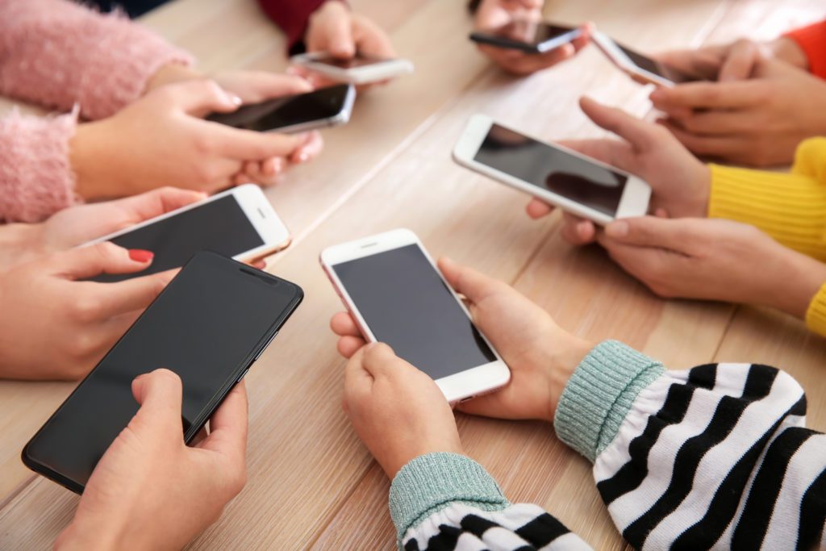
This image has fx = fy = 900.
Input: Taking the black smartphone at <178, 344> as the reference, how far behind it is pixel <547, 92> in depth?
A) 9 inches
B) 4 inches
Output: A) 9 inches
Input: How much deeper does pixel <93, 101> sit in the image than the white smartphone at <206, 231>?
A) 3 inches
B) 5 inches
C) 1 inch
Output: B) 5 inches
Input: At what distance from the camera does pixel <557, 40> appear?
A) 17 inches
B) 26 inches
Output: B) 26 inches
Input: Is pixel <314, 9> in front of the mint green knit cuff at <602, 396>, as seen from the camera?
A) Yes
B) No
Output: B) No
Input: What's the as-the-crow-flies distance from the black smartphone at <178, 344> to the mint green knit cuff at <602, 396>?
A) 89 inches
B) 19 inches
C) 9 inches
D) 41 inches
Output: C) 9 inches
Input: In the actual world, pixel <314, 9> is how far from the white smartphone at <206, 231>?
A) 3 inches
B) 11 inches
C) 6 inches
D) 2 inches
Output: B) 11 inches
